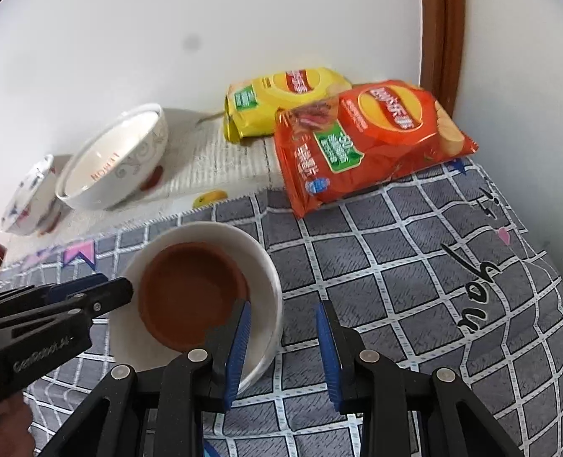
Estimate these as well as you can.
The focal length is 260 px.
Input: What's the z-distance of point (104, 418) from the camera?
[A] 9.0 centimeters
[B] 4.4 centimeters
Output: [B]
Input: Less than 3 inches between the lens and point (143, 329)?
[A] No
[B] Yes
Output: [A]
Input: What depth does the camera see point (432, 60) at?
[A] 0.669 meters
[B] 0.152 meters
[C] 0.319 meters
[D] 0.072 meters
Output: [C]
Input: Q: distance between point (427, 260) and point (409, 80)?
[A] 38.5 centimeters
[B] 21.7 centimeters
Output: [A]
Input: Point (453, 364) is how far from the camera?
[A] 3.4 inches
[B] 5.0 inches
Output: [B]
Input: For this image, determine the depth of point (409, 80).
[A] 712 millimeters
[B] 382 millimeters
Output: [B]
